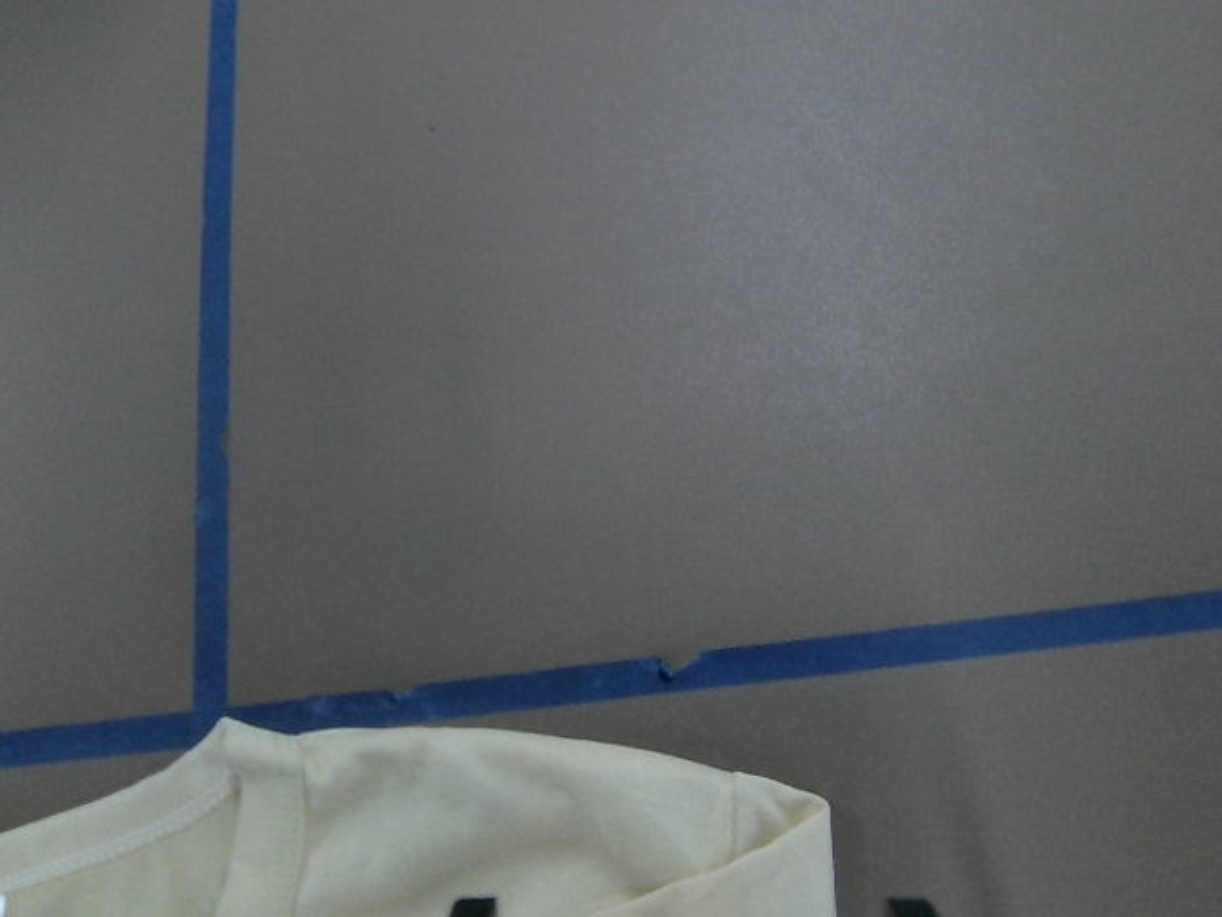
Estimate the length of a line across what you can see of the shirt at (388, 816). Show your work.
Physical size ≈ 20.7 cm
Opposite edges: (50, 816), (827, 816)
Size in the image = 827 - 50 = 777 px
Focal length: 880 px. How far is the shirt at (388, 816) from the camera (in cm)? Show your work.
Depth = focal length · physical size / size in the image = 880 · 20.7 / 777 = 23.4 cm
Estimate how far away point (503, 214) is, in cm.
28.5
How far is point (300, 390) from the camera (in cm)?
27.3
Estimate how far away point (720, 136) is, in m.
0.287
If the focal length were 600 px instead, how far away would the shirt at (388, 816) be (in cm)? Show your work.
Depth = focal length · physical size / size in the image = 600 · 20.7 / 777 = 16.0 cm
